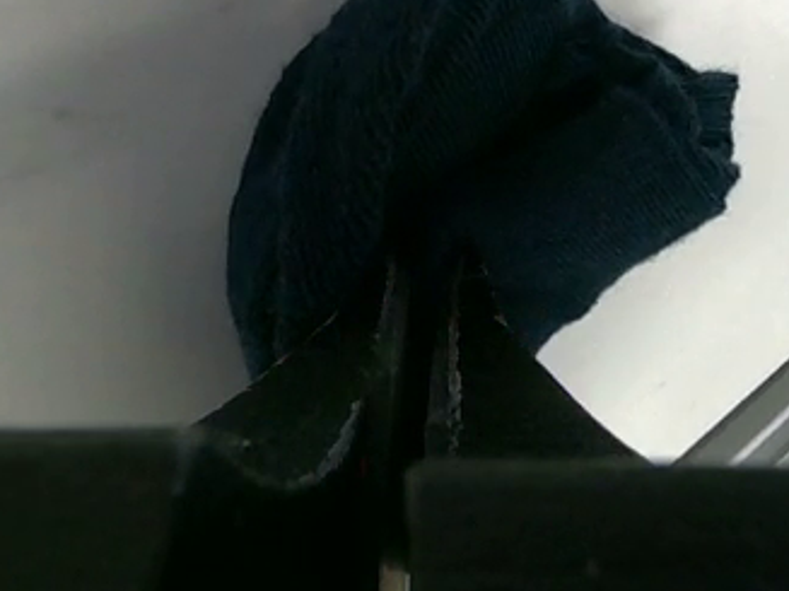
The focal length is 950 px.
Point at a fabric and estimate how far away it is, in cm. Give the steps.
Pixel: (466, 112)
Endpoints: (240, 324), (630, 32)
Apparent size = √((630 − 240)² + (324 − 32)²) = 487 px
True size ≈ 7.6 cm
Distance from the camera = focal length × true size ÷ apparent size = 950 × 7.6 ÷ 487 = 14.8 cm
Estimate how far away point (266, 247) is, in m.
0.130
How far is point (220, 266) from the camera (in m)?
0.139
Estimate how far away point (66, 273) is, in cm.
12.5
